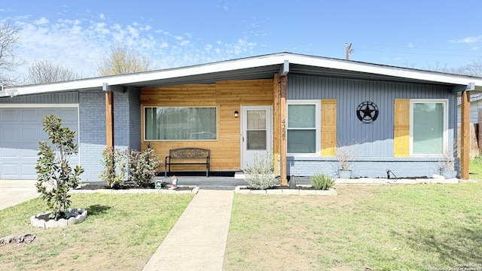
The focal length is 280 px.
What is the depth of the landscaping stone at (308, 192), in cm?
586.7
